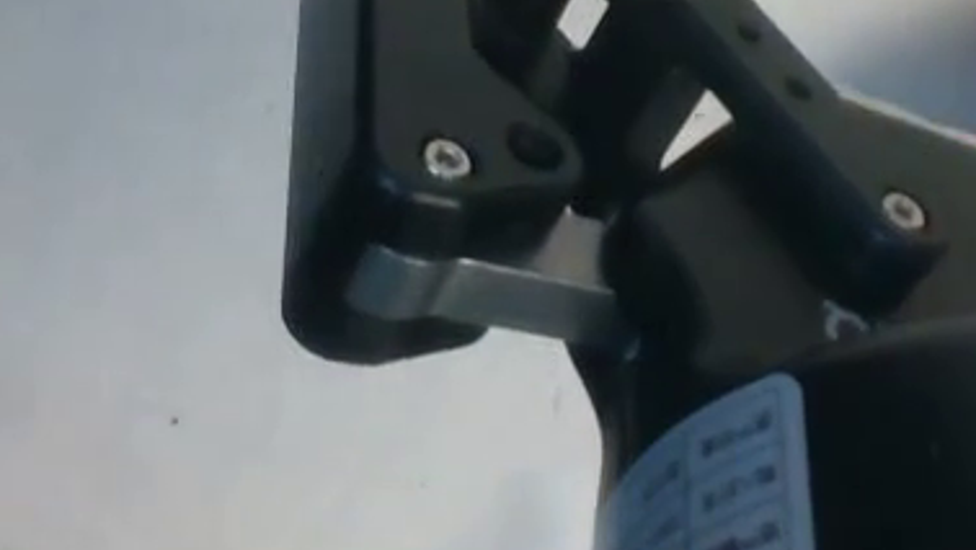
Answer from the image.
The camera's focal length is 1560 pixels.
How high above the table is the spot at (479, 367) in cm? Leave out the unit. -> 0.0
